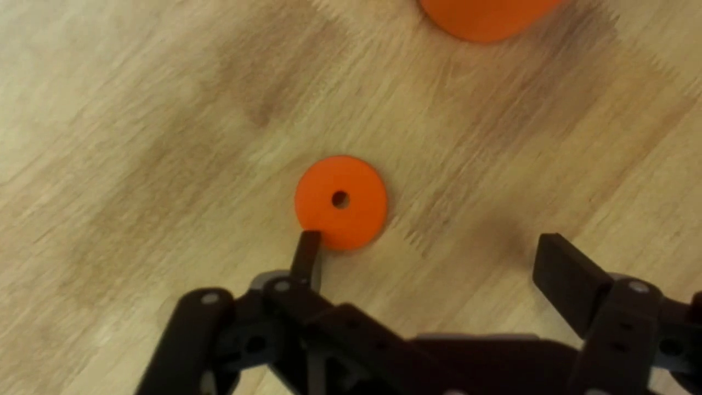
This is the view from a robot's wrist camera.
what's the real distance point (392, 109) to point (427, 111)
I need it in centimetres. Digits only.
1.5
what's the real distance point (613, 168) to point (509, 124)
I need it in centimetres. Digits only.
4.8
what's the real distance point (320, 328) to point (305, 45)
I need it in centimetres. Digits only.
12.4
